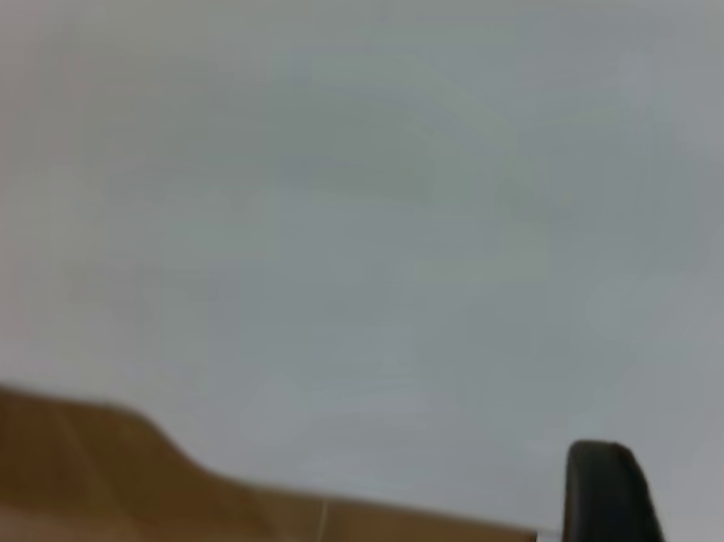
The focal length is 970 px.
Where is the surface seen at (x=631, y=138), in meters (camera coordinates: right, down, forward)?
(0.137, -0.067, 0.488)

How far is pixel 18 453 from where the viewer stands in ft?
1.833

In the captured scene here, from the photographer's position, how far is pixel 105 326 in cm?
46.2

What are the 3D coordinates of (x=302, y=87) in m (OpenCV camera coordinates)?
(-0.030, -0.094, 0.497)

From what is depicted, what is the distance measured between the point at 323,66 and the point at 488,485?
22.4 centimetres

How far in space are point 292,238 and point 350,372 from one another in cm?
7.2

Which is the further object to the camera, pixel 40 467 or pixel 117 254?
pixel 40 467

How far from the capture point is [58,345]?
460 mm

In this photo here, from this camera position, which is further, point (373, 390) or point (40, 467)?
point (40, 467)

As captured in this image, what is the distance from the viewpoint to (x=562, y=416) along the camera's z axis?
0.449 metres

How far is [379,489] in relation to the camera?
440mm

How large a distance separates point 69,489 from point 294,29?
281 millimetres

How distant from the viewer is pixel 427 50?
503mm

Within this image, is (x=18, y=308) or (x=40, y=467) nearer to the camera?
(x=18, y=308)

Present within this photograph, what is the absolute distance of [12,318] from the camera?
1.522 ft

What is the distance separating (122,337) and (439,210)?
0.529 ft

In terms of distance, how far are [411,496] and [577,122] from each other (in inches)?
8.01

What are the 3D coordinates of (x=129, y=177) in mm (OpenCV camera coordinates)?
(-114, -46, 484)

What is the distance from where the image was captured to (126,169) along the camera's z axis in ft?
1.591

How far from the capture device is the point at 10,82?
1.636 ft

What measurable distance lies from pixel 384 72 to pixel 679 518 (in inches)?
10.14
